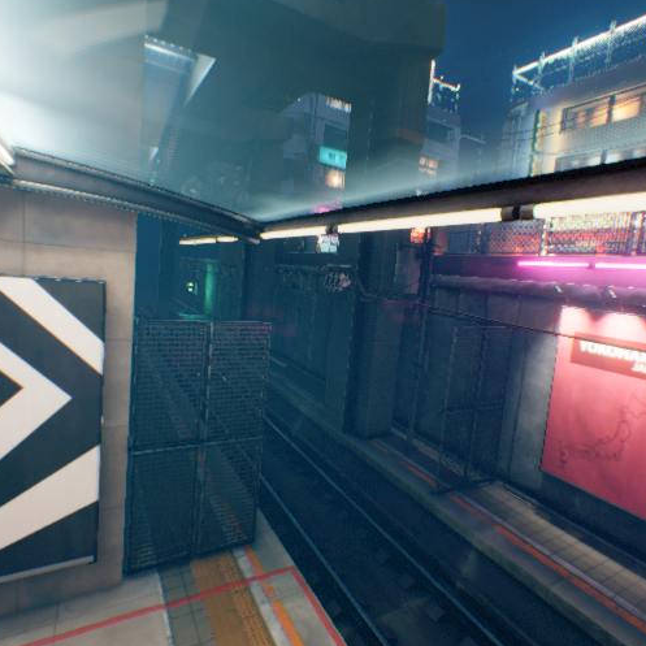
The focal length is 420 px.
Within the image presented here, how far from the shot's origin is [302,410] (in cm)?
1894

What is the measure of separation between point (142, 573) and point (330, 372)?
9.79m

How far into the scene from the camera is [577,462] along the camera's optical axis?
9962 millimetres

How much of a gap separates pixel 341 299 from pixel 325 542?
8.38 m

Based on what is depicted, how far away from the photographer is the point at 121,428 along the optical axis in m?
7.50

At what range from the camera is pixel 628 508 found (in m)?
8.96

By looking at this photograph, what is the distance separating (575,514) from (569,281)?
6.20 meters

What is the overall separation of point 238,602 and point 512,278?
1113 cm

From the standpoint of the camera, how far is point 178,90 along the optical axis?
22.7 meters

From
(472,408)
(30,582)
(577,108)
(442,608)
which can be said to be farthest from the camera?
(577,108)

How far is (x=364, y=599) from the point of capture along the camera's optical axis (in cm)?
934

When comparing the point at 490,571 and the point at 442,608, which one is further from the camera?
the point at 490,571

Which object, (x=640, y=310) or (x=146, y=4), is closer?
(x=146, y=4)

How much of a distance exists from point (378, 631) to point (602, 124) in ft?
92.6

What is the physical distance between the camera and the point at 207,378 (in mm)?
26456

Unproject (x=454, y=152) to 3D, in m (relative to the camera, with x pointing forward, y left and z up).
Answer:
(38.62, -12.56, 16.22)

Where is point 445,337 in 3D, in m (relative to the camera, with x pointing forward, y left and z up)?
(14.90, -4.48, -0.51)

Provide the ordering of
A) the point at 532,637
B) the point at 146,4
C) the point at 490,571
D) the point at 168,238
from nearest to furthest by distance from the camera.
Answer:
the point at 146,4 < the point at 532,637 < the point at 490,571 < the point at 168,238

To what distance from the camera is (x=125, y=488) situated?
7.68 meters

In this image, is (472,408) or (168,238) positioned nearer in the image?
(472,408)

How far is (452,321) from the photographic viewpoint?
14.6m

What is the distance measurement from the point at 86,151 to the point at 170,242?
57777 millimetres

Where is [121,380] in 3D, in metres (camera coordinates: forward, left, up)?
(7.38, 3.44, -0.97)
